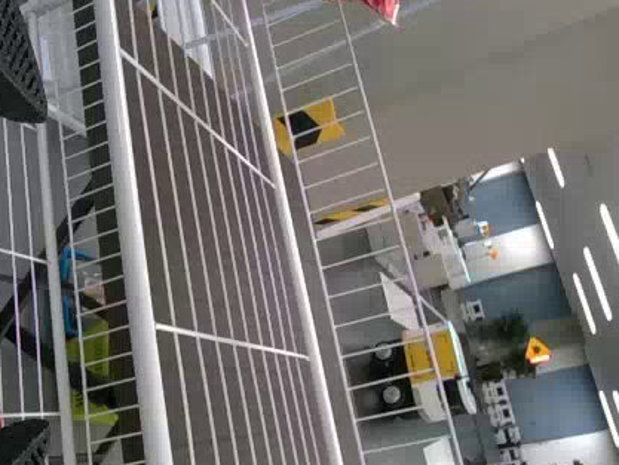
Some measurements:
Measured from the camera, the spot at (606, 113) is 2.1 meters away.
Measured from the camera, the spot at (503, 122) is 2.0 meters away.
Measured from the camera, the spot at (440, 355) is 4.6 meters away.
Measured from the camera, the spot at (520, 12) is 1.6 meters away.
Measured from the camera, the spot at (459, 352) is 4.7 meters away.
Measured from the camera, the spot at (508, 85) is 1.8 meters away.
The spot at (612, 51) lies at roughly 1.7 meters from the camera.
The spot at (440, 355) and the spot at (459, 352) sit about 0.2 meters from each other.
